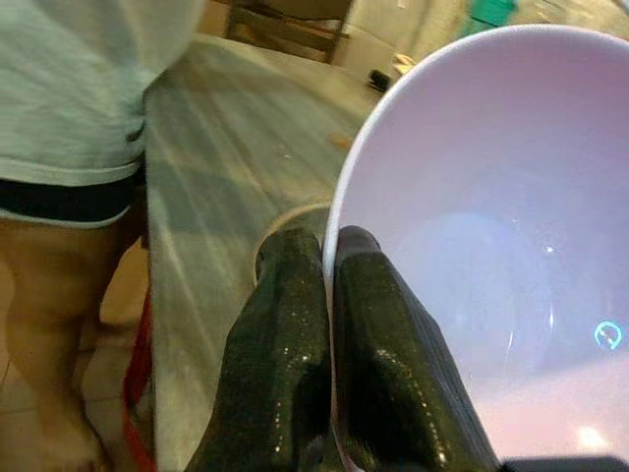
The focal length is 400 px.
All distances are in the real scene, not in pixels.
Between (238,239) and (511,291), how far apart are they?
16.6cm

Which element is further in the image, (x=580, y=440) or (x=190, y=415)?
(x=190, y=415)

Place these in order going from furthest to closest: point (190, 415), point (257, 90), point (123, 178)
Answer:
1. point (257, 90)
2. point (123, 178)
3. point (190, 415)

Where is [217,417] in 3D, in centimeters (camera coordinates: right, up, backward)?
(-1.3, -2.6, -5.5)

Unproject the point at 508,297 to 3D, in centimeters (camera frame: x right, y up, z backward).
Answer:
(6.5, -2.3, -13.4)

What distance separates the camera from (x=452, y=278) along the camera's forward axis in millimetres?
128

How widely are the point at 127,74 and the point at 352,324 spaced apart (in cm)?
37.4

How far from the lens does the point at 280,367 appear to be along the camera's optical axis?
0.187 feet

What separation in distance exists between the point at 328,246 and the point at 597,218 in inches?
4.02

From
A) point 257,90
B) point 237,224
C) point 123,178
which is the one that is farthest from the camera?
point 257,90

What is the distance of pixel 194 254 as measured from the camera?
23.1 centimetres

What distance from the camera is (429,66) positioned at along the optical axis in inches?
3.37

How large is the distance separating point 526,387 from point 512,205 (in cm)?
6.0

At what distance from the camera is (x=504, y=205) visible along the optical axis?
5.18 inches

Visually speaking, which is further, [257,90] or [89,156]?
[257,90]

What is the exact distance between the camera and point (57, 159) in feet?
1.204

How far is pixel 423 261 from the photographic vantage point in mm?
124

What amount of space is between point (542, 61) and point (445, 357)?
0.082m

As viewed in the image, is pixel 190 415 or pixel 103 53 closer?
pixel 190 415

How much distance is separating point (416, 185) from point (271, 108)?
15.84 inches

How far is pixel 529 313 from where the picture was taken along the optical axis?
0.135 m

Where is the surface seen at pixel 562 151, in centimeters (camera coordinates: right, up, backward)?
(7.7, 2.4, -12.3)

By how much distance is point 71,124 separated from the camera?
1.166 feet
